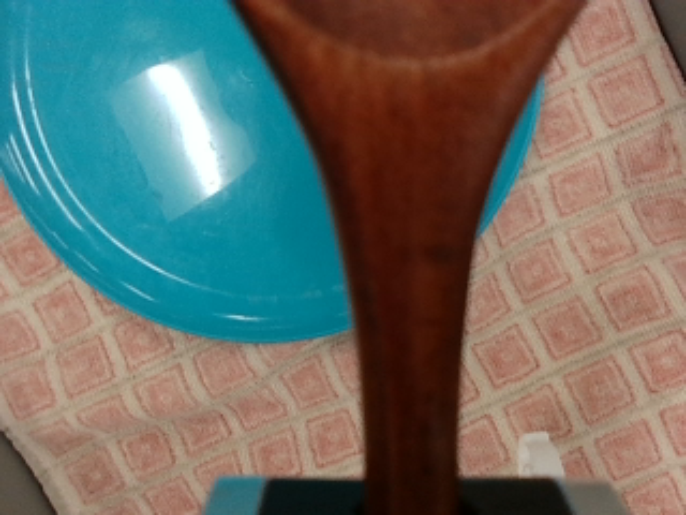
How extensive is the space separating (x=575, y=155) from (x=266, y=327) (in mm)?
113

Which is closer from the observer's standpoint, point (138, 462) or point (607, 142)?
point (607, 142)

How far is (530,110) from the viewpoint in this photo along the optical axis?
197mm

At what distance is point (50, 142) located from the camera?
0.22 metres

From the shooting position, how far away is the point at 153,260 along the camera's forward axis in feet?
0.72

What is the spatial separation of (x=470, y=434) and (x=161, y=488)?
0.11m

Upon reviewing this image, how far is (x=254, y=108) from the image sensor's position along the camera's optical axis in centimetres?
21.0

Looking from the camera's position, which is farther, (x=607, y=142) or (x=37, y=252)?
(x=37, y=252)

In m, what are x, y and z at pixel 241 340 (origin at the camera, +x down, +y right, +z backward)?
(0.028, -0.038, -0.218)

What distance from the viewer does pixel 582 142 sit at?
0.20 metres

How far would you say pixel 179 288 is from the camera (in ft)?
0.72

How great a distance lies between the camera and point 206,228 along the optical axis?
0.22 meters

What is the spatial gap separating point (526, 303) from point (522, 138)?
2.21 inches

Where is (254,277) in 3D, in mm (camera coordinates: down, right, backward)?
(7, -33, -218)

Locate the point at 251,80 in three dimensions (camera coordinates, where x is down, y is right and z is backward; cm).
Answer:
(-5.6, -3.2, -20.9)

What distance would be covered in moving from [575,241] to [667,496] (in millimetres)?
90

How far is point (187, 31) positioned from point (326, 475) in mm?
154

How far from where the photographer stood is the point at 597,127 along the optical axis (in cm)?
20.4

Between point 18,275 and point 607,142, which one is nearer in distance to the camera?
point 607,142

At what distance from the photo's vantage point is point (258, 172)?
21.3 cm

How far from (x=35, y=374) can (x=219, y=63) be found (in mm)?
126
